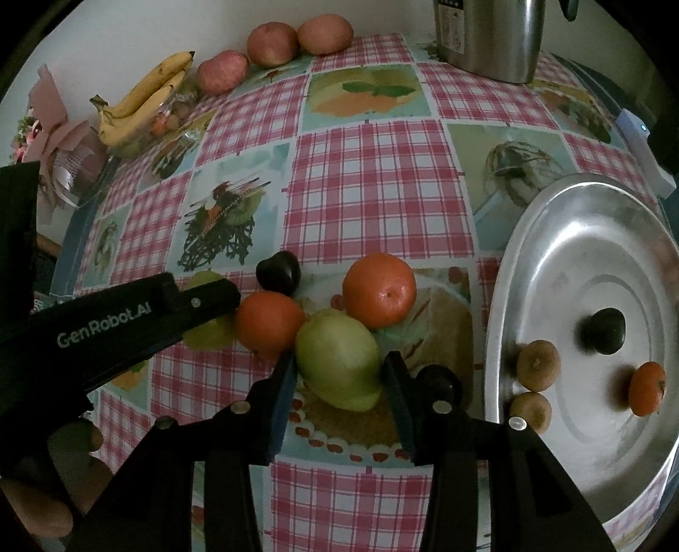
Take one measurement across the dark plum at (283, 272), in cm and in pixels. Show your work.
Real size: about 2.7 cm
Opposite edges: (256, 265), (301, 277)
Apparent size = sqrt((301 - 256)^2 + (277 - 265)^2) = 47 px
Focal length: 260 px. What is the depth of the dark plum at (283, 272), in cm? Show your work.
Distance from the camera = focal length * real size / apparent size = 260 * 2.7 / 47 = 14.9 cm
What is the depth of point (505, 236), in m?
0.13
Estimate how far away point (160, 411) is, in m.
0.16
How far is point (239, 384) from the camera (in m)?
0.15
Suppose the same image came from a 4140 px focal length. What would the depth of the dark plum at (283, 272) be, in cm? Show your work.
Distance from the camera = focal length * real size / apparent size = 4140 * 2.7 / 47 = 237.8 cm
